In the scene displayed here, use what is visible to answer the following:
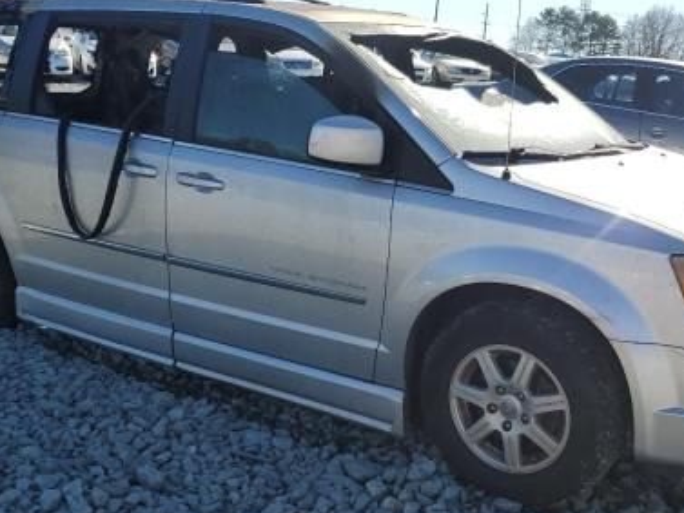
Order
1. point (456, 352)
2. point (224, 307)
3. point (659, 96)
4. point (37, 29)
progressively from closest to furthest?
point (456, 352), point (224, 307), point (37, 29), point (659, 96)

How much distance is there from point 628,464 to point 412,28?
218cm

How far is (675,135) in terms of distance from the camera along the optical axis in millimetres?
8265

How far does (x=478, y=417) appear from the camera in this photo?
135 inches

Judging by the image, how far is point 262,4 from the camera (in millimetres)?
4122

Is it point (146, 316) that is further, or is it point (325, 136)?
point (146, 316)

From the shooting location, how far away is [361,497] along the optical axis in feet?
11.2

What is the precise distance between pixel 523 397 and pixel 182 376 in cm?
193

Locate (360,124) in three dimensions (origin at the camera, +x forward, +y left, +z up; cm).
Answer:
(345, -7, 50)

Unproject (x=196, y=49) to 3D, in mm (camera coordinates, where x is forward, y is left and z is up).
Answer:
(4130, 647, 923)

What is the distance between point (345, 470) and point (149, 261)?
1.34m

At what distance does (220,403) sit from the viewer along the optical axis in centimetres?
422

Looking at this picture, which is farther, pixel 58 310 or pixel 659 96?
pixel 659 96

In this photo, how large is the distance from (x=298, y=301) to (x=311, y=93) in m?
0.87

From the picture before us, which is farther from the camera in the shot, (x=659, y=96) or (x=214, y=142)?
(x=659, y=96)

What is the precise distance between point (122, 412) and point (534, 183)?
207 centimetres

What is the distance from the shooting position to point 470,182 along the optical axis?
133 inches

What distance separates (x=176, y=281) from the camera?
4.11 meters

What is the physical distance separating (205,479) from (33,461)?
27.3 inches

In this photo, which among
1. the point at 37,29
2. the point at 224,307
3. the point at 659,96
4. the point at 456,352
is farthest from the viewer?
the point at 659,96

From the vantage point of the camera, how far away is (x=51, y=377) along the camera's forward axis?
443 centimetres

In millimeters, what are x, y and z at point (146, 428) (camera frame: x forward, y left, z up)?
(3940, 838, -738)

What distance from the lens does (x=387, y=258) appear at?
3497mm
